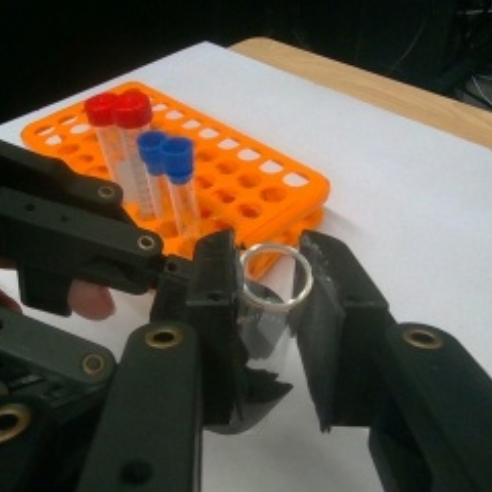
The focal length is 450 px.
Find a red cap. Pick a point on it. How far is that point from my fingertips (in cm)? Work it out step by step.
Where the fingertips would meet: at (257, 271), depth ≈ 11.2 cm
Red cap: at (134, 113), depth ≈ 22.6 cm
Ahead = object depth − fingertip depth = 22.6 − 11.2 = 11.4 cm
Right of the fingertips ≈ -5.4 cm
Down from the fingertips ≈ -7.3 cm
Total distance = √(ahead² + right² + down²) = √(11.4² + (-5.4)² + (-7.3)²) = 14.6 cm
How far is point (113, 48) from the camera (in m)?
1.069
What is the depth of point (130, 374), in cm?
6.1
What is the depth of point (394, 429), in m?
0.068
